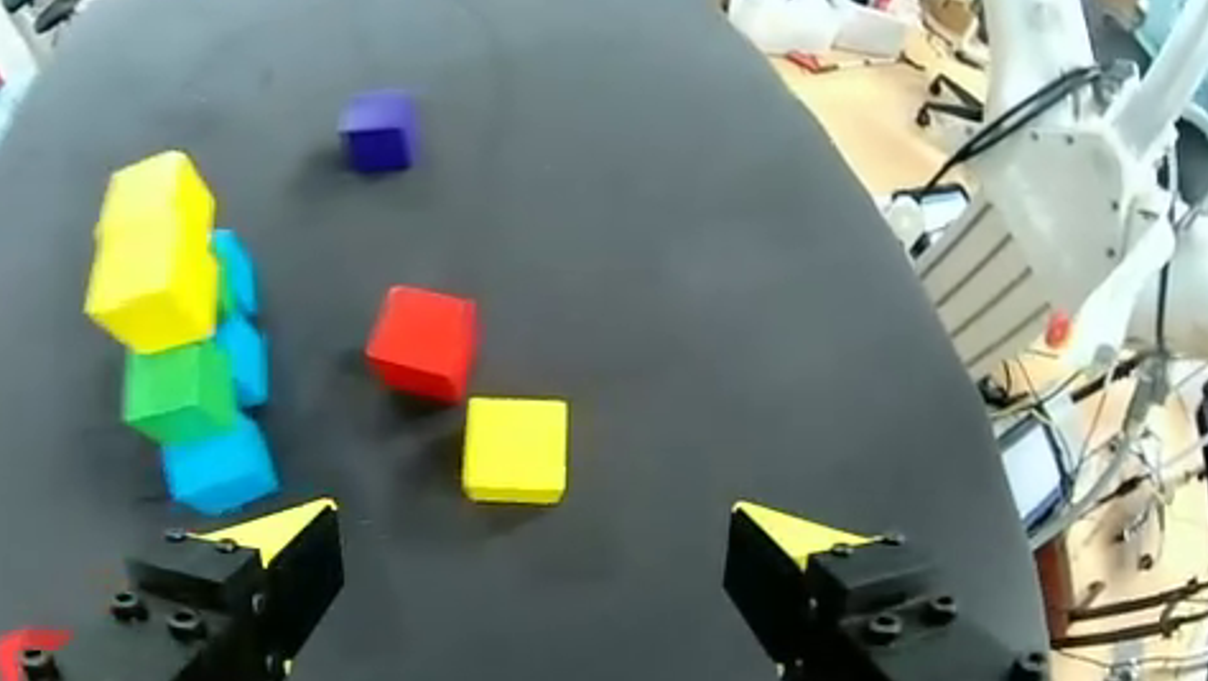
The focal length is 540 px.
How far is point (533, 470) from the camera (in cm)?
16.4
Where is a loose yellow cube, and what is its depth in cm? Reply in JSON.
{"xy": [513, 447], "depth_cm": 16.8}
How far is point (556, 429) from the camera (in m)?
0.171
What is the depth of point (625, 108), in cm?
29.0
